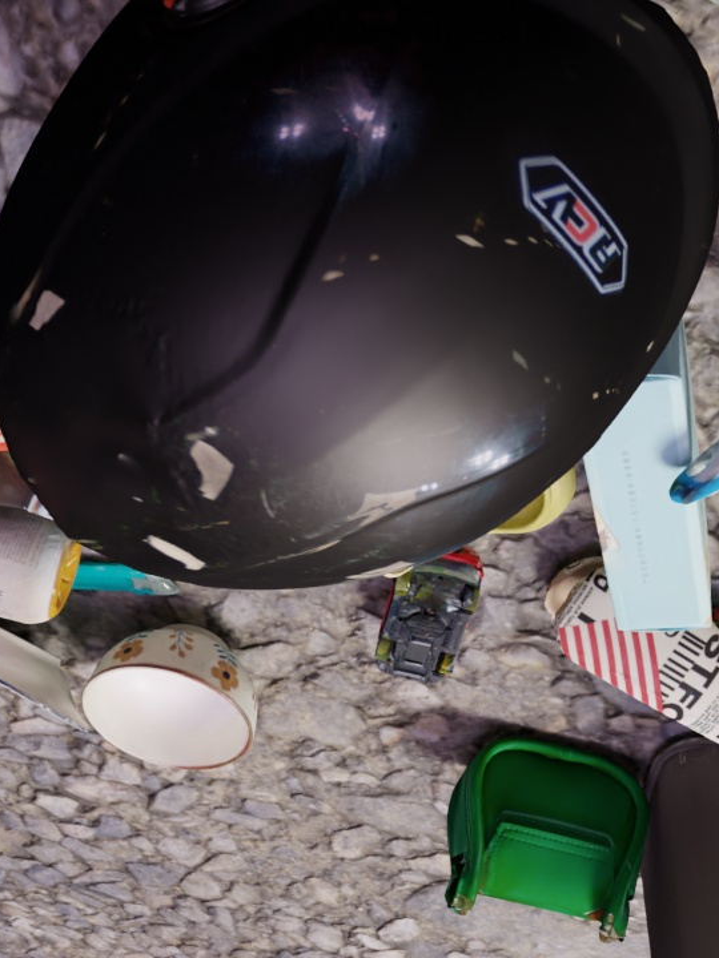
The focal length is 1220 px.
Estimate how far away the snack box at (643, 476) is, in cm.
60.6
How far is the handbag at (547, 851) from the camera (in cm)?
82.4
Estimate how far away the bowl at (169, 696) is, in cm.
81.0
